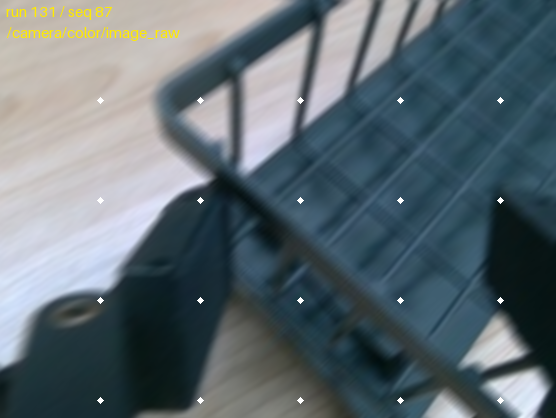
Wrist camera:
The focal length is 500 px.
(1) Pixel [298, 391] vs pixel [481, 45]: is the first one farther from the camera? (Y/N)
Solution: N
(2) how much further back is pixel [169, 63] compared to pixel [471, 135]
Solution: 35mm
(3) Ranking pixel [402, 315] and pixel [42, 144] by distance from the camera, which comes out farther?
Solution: Pixel [42, 144]
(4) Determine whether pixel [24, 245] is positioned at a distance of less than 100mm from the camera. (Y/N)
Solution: N
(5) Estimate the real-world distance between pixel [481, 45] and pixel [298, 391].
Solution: 163mm
